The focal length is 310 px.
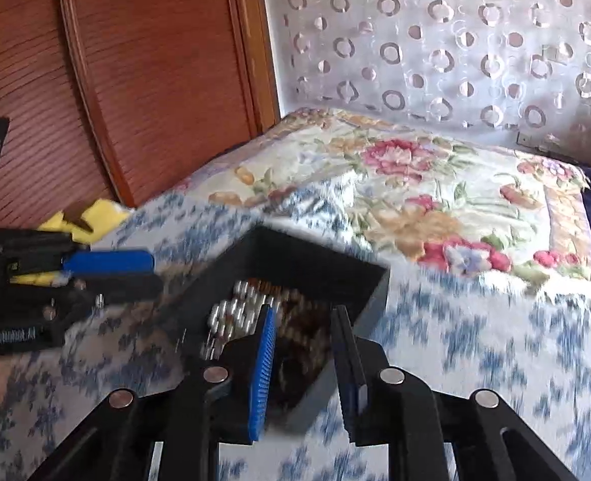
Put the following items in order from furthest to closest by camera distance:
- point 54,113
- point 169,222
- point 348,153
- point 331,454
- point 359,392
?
point 348,153
point 54,113
point 169,222
point 331,454
point 359,392

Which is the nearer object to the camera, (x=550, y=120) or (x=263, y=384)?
(x=263, y=384)

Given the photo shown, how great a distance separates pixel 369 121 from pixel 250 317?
1261 mm

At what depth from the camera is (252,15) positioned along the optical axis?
5.643 feet

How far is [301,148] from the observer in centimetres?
114.5

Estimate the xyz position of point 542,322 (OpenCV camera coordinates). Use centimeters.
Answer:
(21.8, 7.4, 20.6)

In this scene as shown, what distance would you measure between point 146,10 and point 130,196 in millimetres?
640

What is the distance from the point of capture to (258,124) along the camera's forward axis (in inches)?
54.97

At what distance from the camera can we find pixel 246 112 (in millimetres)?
1302

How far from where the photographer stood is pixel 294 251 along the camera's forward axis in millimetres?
262

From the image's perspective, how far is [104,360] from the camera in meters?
0.246

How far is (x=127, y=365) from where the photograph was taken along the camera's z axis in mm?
240

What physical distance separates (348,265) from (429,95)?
1.892m

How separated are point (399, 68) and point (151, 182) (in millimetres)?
1598

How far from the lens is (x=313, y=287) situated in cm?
26.5

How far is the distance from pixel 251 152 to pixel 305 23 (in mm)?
1366

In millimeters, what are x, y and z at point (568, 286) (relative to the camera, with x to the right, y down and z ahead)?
(608, 105, 492)

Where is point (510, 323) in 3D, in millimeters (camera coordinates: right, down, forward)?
(184, 72, 216)

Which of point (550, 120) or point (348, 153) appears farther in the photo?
point (550, 120)

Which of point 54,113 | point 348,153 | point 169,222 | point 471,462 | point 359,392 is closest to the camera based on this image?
point 471,462

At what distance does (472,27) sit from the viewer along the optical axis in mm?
1260

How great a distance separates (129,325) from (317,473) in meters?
0.225

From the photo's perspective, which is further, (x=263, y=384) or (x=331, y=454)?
(x=331, y=454)
